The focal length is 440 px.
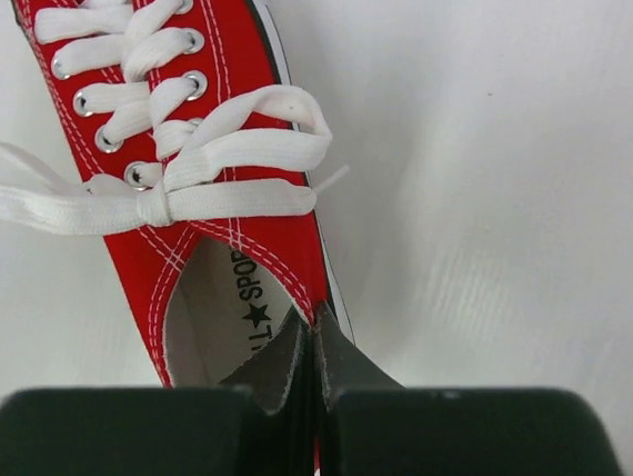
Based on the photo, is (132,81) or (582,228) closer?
(132,81)

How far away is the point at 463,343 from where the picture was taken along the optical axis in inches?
8.24

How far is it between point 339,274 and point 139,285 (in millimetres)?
105

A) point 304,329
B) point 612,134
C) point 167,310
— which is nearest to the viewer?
point 304,329

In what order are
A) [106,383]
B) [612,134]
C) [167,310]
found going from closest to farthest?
[167,310]
[612,134]
[106,383]

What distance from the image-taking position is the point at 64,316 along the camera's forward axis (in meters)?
0.25

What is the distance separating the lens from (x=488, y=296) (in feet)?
0.67

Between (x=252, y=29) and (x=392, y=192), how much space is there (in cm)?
9.7

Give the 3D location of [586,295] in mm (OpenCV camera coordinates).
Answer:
(124, 26, 197)

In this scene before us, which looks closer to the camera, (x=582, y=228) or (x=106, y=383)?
(x=582, y=228)

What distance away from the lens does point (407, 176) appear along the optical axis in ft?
0.68

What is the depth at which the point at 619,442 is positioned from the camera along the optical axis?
7.86 inches

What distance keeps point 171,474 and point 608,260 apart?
217mm

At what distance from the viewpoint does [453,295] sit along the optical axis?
208 millimetres

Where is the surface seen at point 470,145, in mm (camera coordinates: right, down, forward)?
(71, -43, 201)

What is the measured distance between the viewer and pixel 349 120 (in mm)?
210

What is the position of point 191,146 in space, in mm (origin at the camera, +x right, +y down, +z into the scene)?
(-38, -28, 133)

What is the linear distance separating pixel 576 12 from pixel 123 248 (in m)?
0.21

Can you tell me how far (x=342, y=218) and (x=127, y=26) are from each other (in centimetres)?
12.0

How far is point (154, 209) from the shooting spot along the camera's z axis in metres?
0.13

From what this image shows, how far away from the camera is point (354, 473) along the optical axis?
0.101 ft

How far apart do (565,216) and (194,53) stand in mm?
170
